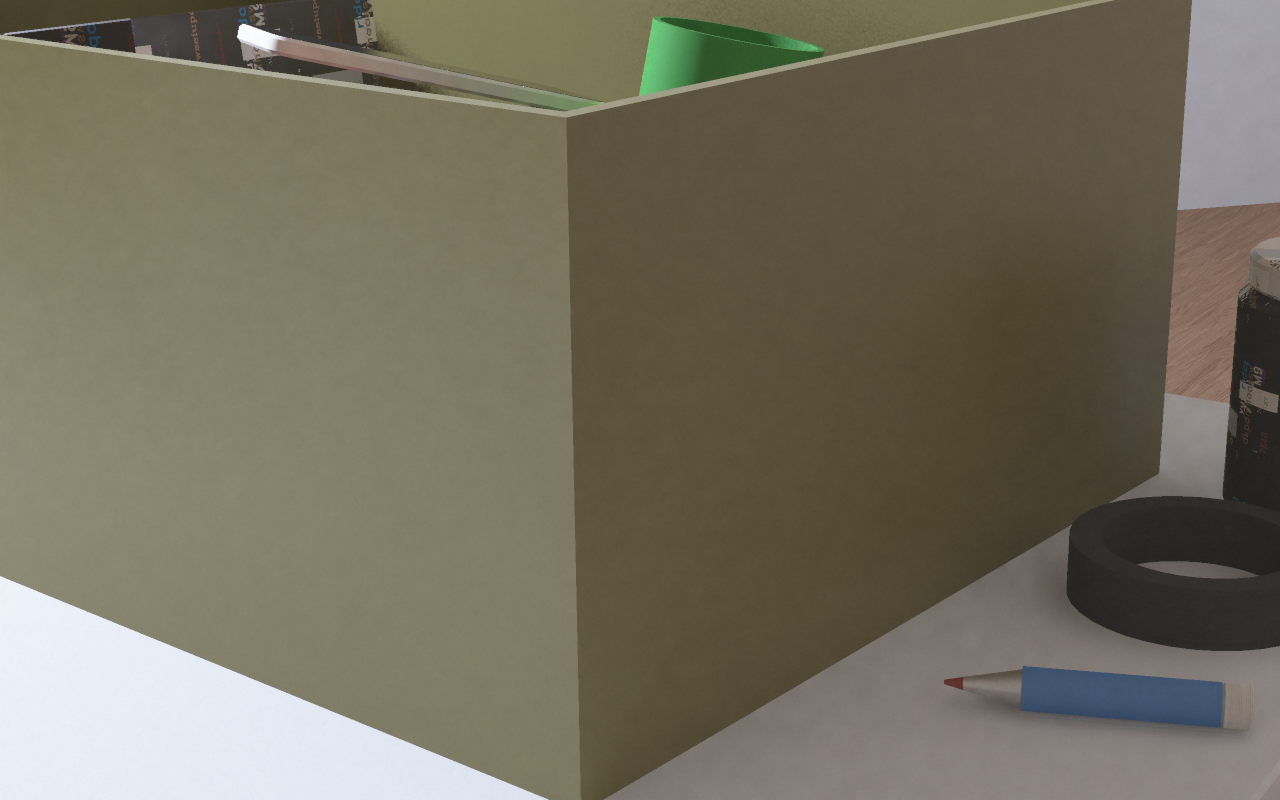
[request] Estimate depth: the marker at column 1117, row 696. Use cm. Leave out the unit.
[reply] 70.5
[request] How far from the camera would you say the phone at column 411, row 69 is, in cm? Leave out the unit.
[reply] 91.1
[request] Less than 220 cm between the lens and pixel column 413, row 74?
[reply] Yes
